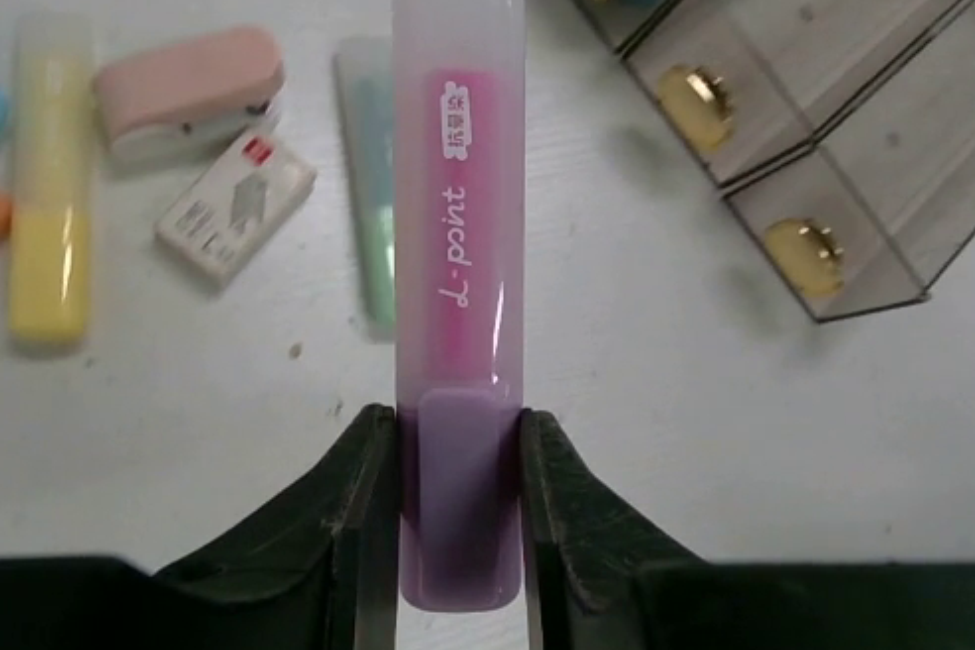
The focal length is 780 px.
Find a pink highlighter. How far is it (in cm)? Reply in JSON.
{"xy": [458, 10], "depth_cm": 13.5}
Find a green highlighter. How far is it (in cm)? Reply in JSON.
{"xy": [365, 80], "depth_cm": 31.5}
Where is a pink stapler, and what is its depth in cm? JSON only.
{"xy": [185, 96], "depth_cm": 26.0}
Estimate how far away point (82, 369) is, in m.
0.269
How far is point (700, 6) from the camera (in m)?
0.306
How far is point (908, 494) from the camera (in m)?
0.376
